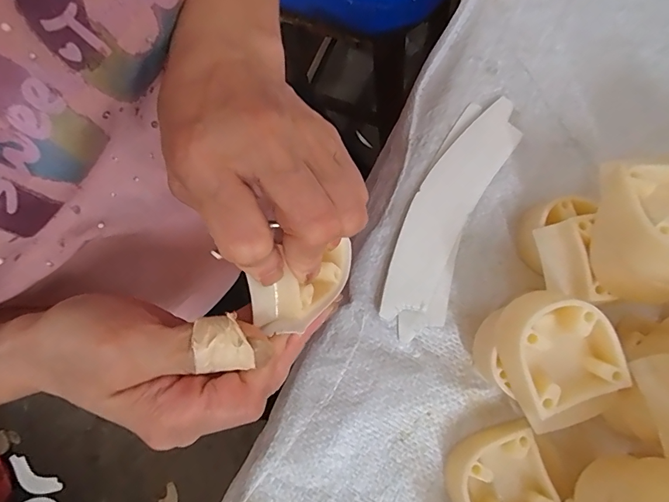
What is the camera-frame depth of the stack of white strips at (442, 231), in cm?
25.2
